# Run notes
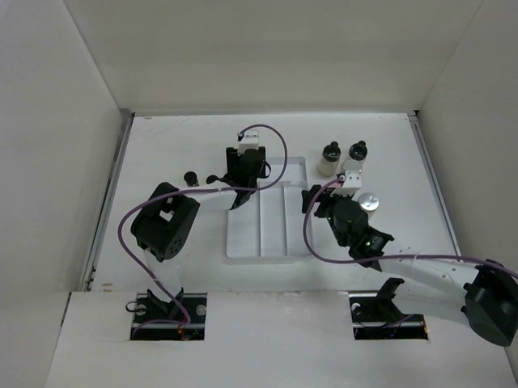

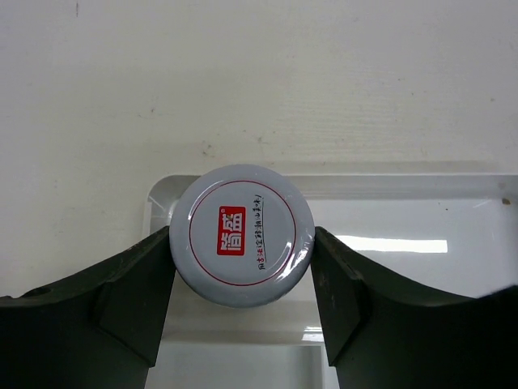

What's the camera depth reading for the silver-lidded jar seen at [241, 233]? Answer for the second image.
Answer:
The depth is 12.9 cm.
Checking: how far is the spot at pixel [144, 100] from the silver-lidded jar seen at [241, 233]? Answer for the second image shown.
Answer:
The distance is about 18.5 cm.
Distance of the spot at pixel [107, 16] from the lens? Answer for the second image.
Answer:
About 28.6 cm from the camera.
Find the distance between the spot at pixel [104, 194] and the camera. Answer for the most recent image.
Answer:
24.1 cm or so.
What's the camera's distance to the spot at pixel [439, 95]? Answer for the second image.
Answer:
That's 25.9 cm.
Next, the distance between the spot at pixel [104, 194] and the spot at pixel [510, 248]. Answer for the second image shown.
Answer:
About 30.0 cm apart.
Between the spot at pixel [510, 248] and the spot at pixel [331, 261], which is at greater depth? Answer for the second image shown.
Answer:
I think the spot at pixel [510, 248].
